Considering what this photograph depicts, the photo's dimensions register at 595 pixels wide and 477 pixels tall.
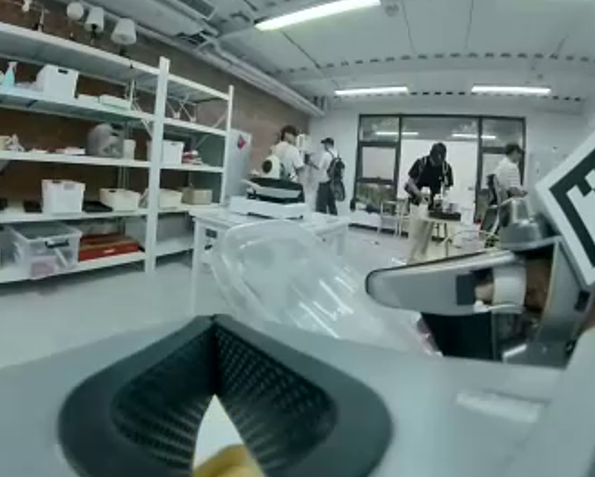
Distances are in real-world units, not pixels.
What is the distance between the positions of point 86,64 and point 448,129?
6.244m

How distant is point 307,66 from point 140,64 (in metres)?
3.212

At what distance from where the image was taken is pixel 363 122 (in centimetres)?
584.6

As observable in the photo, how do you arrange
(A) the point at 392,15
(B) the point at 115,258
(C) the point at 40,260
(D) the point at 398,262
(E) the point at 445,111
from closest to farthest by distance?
1. (C) the point at 40,260
2. (B) the point at 115,258
3. (A) the point at 392,15
4. (D) the point at 398,262
5. (E) the point at 445,111

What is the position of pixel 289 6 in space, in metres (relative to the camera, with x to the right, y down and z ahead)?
(0.084, -2.434, 2.352)

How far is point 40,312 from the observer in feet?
4.036

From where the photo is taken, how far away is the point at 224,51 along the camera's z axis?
9.227ft

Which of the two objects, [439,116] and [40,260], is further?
[439,116]

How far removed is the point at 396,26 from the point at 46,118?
13.008 ft

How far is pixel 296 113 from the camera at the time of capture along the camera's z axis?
5.659 m

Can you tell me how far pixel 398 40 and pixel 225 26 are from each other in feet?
7.491

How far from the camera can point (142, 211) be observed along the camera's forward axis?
208.5 centimetres

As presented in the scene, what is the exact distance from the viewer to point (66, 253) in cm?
144.9

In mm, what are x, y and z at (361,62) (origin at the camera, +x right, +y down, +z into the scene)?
(1169, -2673, 3919)

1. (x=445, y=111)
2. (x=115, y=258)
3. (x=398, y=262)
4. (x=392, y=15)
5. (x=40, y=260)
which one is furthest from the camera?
(x=445, y=111)

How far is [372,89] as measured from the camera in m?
4.317

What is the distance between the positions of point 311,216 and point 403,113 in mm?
5087

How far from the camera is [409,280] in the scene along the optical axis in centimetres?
19.3

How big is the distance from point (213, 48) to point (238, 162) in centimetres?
153.2

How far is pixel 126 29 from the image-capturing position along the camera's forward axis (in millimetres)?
1492

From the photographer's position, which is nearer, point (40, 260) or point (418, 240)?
point (40, 260)

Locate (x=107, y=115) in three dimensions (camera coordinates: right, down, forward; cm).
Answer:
(-152.6, -100.7, 173.2)

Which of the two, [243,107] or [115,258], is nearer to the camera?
[115,258]
